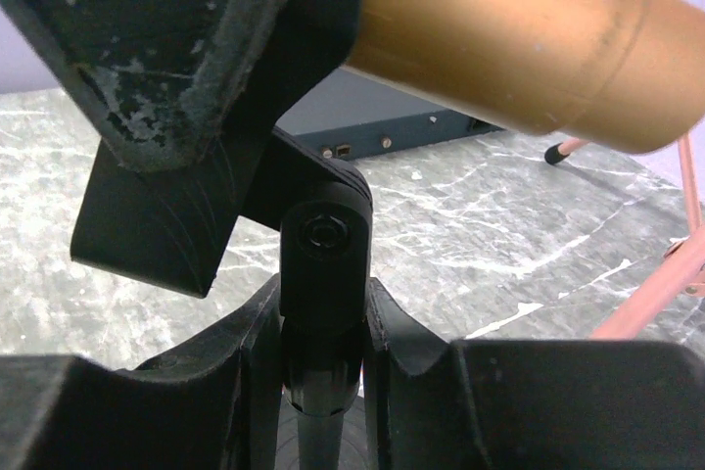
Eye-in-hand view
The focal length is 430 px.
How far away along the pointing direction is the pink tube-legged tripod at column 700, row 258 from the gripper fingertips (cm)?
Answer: 3.1 centimetres
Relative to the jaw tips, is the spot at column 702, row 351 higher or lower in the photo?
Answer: lower
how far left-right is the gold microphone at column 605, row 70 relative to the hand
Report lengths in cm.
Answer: 4.4 centimetres right
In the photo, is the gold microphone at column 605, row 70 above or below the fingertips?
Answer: above
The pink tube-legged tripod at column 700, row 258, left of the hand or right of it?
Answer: right
